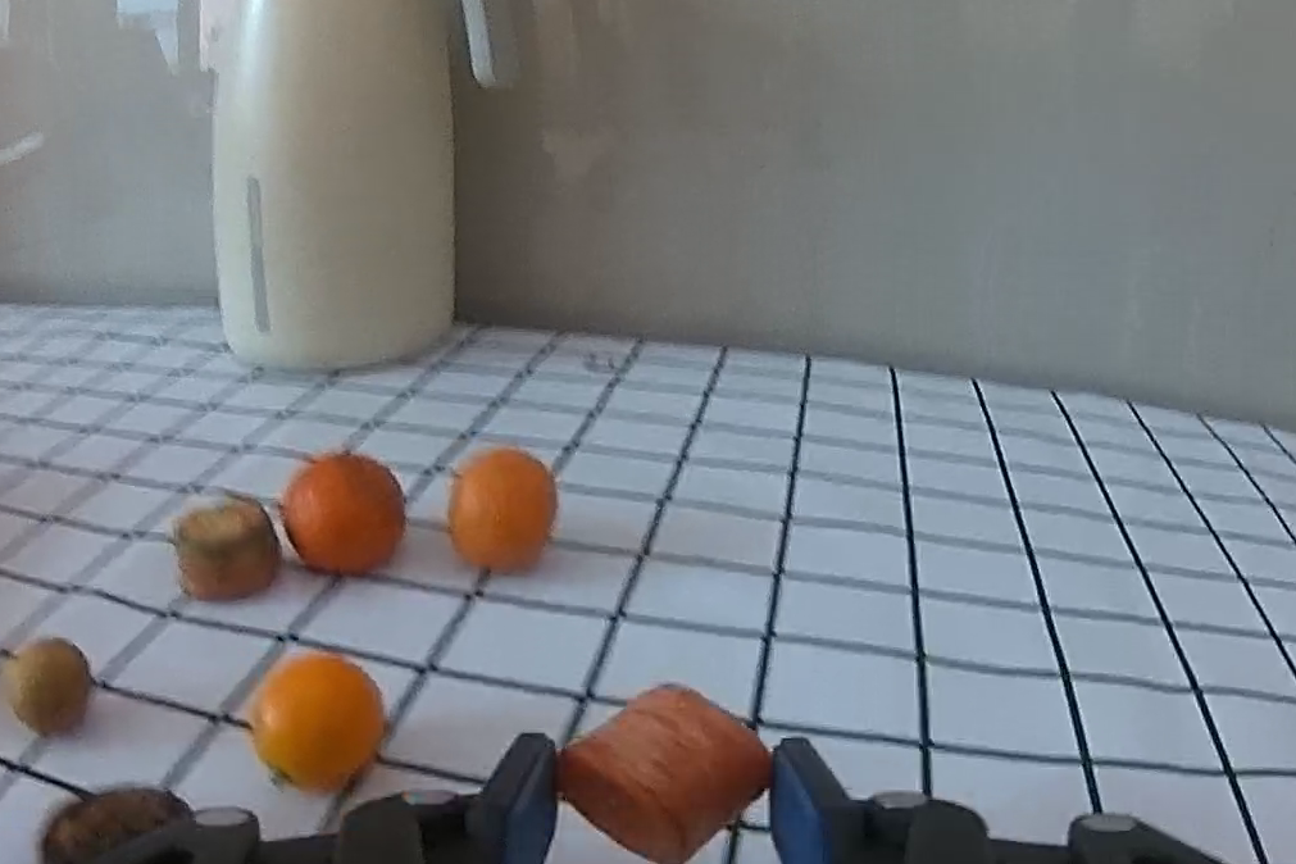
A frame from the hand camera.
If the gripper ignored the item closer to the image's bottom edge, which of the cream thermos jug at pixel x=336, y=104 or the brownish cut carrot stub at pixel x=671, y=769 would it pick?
the cream thermos jug
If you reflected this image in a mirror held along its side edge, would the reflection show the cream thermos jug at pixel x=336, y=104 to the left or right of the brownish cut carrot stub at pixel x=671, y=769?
right
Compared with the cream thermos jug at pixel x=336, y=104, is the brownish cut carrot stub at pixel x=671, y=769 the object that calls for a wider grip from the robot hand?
no
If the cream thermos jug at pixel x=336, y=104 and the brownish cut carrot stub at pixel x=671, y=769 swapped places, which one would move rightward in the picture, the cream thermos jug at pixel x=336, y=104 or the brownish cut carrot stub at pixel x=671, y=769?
the cream thermos jug
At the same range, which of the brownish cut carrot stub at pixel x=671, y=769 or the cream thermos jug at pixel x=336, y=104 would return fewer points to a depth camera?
the brownish cut carrot stub
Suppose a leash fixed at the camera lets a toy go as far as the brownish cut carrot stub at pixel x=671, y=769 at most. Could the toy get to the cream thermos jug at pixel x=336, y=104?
no
